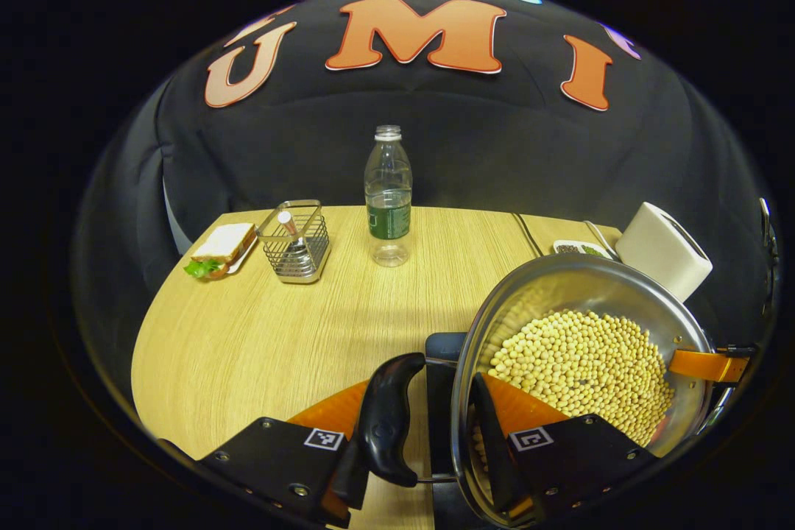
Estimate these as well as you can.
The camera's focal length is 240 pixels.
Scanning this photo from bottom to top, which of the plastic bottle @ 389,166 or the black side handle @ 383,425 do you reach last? The plastic bottle.
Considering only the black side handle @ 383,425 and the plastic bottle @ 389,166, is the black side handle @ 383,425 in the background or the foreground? The foreground.
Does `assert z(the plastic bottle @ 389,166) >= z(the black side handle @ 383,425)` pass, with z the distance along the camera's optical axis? Yes.
